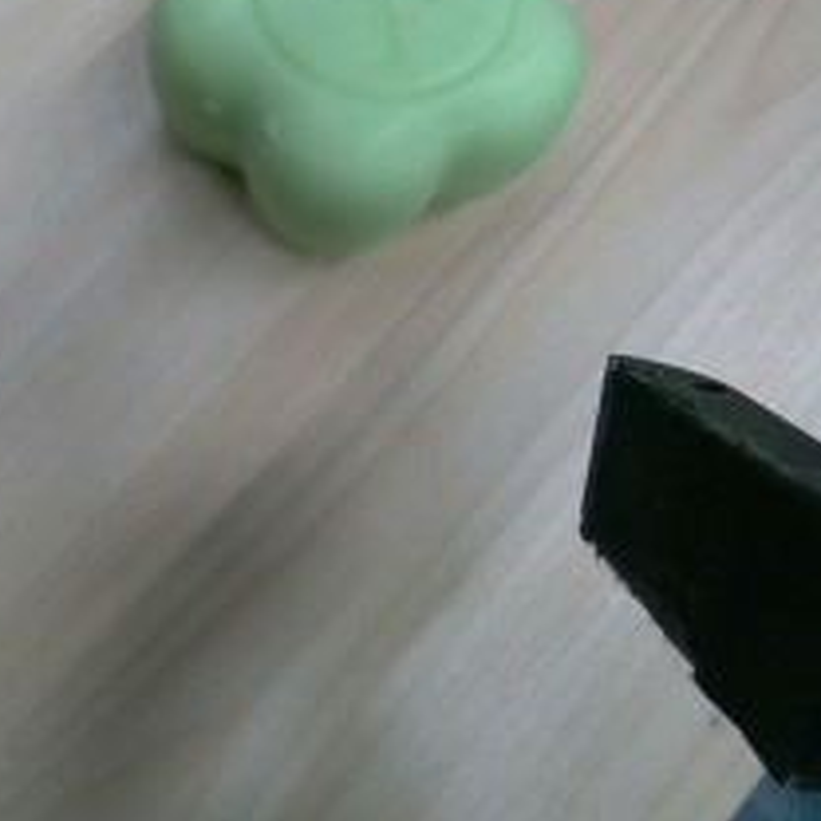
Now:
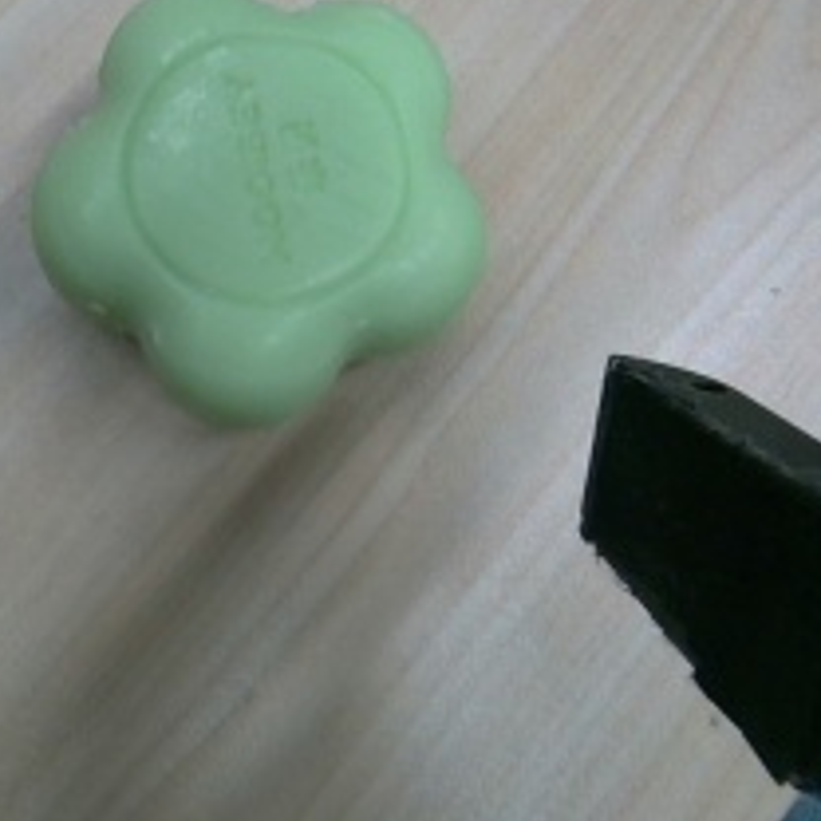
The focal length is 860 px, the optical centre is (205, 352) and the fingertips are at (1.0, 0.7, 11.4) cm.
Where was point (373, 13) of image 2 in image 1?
out of view
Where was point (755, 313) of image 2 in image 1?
[820, 195]
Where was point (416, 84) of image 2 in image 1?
out of view
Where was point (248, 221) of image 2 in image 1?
[366, 24]
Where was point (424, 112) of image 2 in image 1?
out of view
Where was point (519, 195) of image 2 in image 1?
[598, 70]
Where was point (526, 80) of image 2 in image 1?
out of view
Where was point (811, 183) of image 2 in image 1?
out of view
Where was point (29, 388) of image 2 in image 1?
[120, 220]
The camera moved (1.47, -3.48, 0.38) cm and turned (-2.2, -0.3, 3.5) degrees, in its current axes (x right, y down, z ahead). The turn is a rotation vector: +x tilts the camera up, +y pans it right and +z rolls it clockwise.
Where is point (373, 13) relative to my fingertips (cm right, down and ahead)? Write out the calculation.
In image 1: out of view, so can't triangulate
Estimated depth: about 12.4 cm
Right of the camera = (x - centre x) * depth / focal length = (373 - 205) * 12.4 / 860 = 2.4 cm
Down from the camera = (y - centre y) * depth / focal length = (13 - 352) * 12.4 / 860 = -4.9 cm
Offset = (right, down, depth) - fingertips = (2.4, -4.9, 12.4) - (1.0, 0.7, 11.4) = (1.4, -5.6, 1.0) cm
Between the fingers? no
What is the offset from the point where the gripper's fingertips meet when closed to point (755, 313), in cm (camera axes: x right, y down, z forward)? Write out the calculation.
In image 1: (820, 195)
Lens distortion: small
Without the rotation = (820, 195) rotated by (2.2, 0.3, -3.5) degrees = (820, 122)
Shift in y = 122 - 313 = -191 px
Pixels from centre = 122 - 352 = -230 px
Depth = (focal length * move down - pixels from centre * move ahead) / shift = (860 * (-3.48) - (-230) * 0.38) / (-191) = (-2992.8 - (-87.4)) / (-191) = -2905.4 / (-191) = 15.2 cm
Right of the camera = (x - centre x) * depth / focal length = (755 - 205) * 15.2 / 860 = 9.7 cm
Down from the camera = (y - centre y) * depth / focal length = (313 - 352) * 15.2 / 860 = -0.7 cm
Offset = (right, down, depth) - fingertips = (9.7, -0.7, 15.2) - (1.0, 0.7, 11.4) = (8.7, -1.4, 3.8) cm
Between the fingers? no
